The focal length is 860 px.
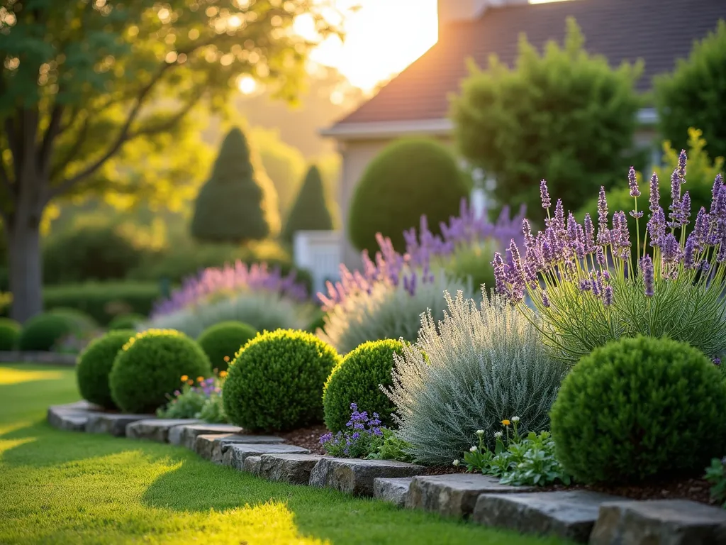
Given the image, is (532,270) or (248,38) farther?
(248,38)

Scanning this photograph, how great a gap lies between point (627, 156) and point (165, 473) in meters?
9.22

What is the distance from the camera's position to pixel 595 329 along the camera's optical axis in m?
4.61

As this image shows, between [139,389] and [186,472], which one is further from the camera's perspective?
[139,389]

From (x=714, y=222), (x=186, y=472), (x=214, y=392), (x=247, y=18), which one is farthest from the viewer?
(x=247, y=18)

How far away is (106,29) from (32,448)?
12.5 m

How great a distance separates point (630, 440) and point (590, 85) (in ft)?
30.8

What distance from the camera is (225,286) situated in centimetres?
1243

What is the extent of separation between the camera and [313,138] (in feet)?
235

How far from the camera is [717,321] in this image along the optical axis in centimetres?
466

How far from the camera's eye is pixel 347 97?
74125 mm

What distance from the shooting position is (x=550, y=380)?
4828 mm

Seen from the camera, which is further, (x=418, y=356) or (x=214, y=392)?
(x=214, y=392)

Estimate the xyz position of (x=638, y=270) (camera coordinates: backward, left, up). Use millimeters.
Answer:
(-4625, -1483, 10)

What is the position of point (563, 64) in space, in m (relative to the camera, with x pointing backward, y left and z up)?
(-12.28, -2.87, 2.96)

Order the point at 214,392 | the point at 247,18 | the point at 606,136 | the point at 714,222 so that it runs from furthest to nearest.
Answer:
the point at 247,18
the point at 606,136
the point at 214,392
the point at 714,222

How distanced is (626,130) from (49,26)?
1163 cm

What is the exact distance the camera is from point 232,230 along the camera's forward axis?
26.2 m

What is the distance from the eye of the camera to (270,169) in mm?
54906

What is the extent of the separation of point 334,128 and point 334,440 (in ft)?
38.6

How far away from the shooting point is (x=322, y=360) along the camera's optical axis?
6352 millimetres

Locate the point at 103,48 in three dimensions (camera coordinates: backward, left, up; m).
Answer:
(-16.27, 4.92, 4.24)

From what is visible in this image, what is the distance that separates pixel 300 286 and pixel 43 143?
30.0 ft
